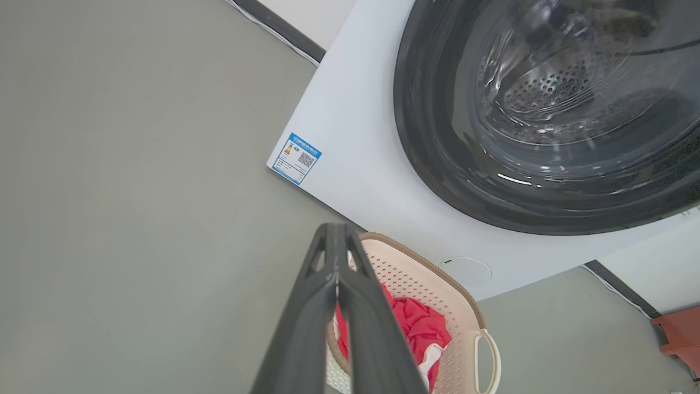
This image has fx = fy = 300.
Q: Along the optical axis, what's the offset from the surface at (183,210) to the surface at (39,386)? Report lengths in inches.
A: -8.3
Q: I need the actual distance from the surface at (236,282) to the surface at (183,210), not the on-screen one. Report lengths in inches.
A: 6.3
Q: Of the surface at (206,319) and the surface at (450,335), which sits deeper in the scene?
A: surface at (450,335)
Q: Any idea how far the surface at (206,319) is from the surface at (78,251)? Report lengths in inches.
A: 8.0
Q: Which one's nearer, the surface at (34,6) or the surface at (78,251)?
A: surface at (78,251)
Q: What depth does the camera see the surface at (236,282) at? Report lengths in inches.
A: 19.5
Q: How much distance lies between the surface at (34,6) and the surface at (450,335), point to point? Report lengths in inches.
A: 41.7
